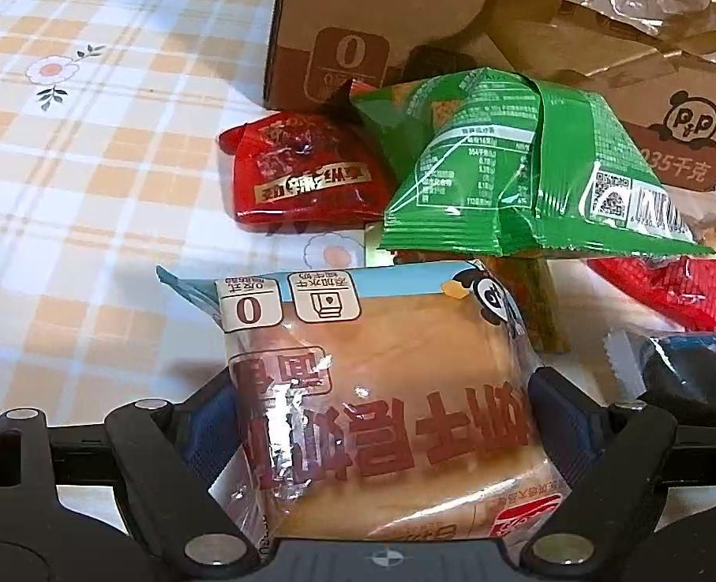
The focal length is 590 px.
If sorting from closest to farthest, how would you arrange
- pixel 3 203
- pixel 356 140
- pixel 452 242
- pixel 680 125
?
pixel 452 242 < pixel 3 203 < pixel 356 140 < pixel 680 125

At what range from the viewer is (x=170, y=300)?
0.206m

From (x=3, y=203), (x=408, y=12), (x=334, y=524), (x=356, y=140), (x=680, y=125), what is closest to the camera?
(x=334, y=524)

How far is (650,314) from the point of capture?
0.253 m

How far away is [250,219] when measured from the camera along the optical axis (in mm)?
234

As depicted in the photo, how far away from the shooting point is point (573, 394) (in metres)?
0.124

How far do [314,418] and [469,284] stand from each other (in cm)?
5.7

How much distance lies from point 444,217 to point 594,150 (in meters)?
0.065

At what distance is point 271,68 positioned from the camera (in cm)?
27.1

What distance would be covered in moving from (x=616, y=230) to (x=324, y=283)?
4.42 inches

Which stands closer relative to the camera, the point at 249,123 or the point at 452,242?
the point at 452,242

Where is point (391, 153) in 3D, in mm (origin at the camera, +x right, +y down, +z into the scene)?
(14, -59, 251)

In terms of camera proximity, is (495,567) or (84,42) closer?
(495,567)

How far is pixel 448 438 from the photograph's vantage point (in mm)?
131

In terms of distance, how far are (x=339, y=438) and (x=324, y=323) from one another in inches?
1.12

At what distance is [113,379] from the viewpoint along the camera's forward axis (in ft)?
0.595

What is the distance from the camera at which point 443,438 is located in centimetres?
13.1

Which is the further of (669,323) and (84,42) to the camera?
(84,42)

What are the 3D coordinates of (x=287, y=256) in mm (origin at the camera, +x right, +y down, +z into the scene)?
(-28, -13, 231)

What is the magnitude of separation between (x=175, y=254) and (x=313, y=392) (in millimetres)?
112

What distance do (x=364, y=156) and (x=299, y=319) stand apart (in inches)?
5.48

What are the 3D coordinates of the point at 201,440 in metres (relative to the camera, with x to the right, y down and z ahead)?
(-0.030, 0.029, 0.107)

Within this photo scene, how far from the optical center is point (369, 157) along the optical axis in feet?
0.857
